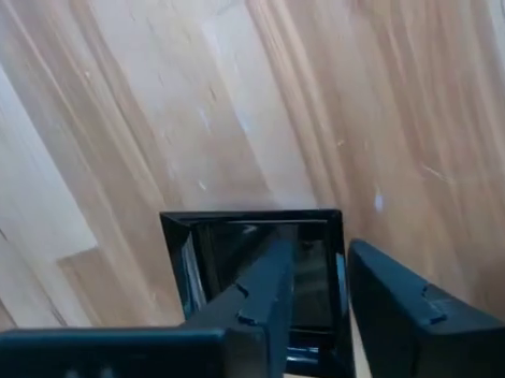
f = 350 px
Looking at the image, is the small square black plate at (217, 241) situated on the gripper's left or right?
left
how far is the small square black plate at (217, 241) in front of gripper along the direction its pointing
1.7 cm
